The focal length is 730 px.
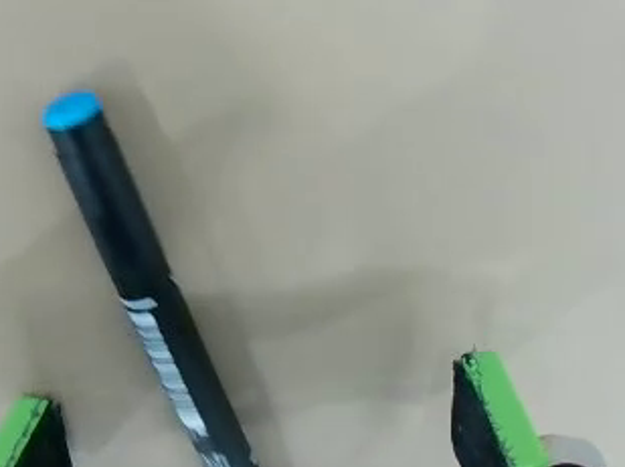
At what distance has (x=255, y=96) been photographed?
11.6 cm

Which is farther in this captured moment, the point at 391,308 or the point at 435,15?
the point at 391,308

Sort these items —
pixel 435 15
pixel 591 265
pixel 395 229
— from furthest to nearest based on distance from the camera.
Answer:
1. pixel 591 265
2. pixel 395 229
3. pixel 435 15

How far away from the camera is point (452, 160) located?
0.133 metres

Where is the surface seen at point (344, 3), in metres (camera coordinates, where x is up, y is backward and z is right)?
(0.036, -0.112, 0.006)

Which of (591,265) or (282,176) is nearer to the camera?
(282,176)

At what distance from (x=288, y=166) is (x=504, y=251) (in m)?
0.052

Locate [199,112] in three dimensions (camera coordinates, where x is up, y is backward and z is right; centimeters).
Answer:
(1.9, -11.5, -1.8)

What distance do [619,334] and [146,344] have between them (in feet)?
0.389

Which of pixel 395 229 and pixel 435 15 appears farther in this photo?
pixel 395 229

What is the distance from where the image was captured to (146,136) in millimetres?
115

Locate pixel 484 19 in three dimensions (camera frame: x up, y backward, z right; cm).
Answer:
(3.6, -11.9, 3.0)

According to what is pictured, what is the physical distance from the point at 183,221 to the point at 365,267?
0.122ft

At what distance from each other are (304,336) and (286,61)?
5.8cm

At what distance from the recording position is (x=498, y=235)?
14.6 centimetres

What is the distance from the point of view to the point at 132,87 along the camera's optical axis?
110mm

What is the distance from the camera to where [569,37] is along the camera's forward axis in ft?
0.413

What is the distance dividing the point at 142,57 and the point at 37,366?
6.6 cm

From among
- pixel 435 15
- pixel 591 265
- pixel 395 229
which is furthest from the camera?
pixel 591 265

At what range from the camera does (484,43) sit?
0.122 metres

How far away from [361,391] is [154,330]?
0.182 ft

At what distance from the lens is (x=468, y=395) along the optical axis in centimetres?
13.2

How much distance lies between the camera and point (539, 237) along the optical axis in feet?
0.489
